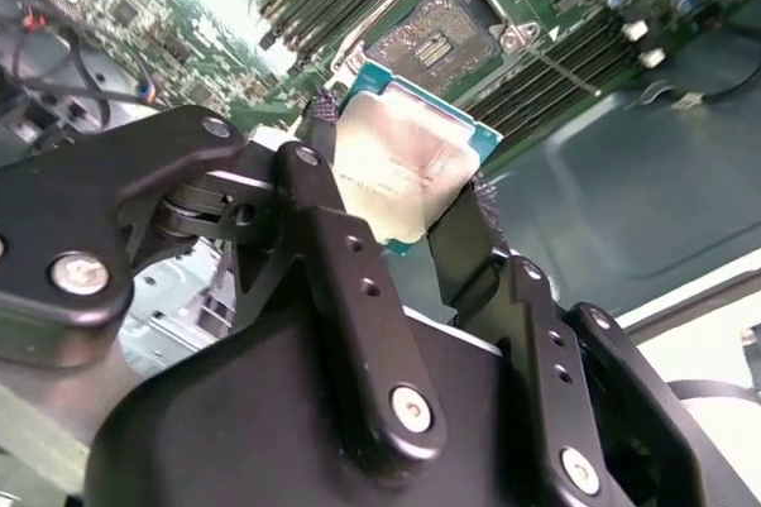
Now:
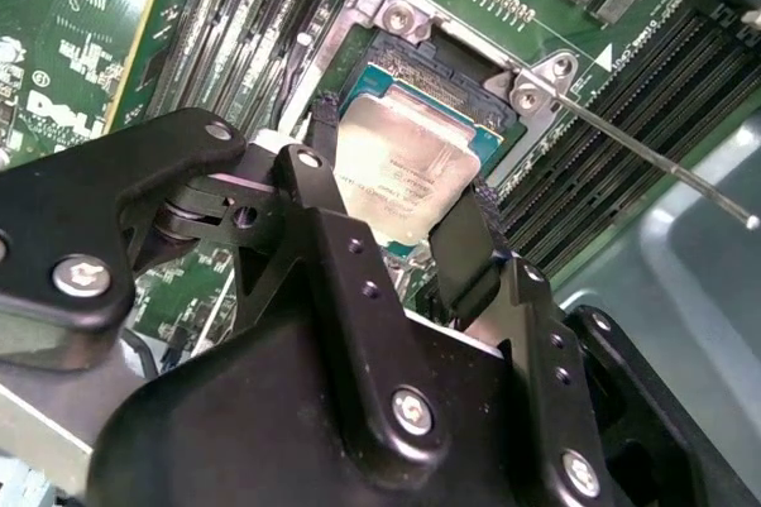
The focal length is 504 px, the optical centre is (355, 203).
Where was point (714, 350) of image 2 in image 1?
[569, 194]
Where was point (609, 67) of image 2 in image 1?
[554, 39]
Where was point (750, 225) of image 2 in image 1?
[596, 95]
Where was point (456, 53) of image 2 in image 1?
[481, 5]
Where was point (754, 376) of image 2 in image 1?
[584, 201]
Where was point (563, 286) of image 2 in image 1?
[494, 171]
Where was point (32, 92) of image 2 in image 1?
out of view
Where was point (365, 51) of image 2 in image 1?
out of view
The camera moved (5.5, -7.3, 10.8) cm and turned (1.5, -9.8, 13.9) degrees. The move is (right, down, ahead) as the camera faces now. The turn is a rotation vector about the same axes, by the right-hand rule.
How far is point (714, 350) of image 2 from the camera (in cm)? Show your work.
Match in image 1: (569, 194)
Lens distortion: small
Without the rotation = (569, 194) rotated by (-1.5, 9.8, -13.9) degrees = (671, 140)
Parallax in y = 140 - 350 = -210 px
Pixels from centre = 140 - 203 = -63 px
Depth = (focal length * move down - pixels from centre * move ahead) / parallax = (504 * (-7.3) - (-63) * 10.8) / (-210) = (-3679.2 - (-680.4)) / (-210) = -2998.8 / (-210) = 14.3 cm
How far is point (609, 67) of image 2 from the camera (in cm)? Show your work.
Match in image 1: (554, 39)
Lens distortion: small
Without the rotation = (554, 39) rotated by (-1.5, 9.8, -13.9) degrees = (610, -16)
Parallax in y = -16 - 67 = -83 px
Pixels from centre = -16 - 203 = -219 px
Depth = (focal length * move down - pixels from centre * move ahead) / parallax = (504 * (-7.3) - (-219) * 10.8) / (-83) = (-3679.2 - (-2365.2)) / (-83) = -1314 / (-83) = 15.8 cm
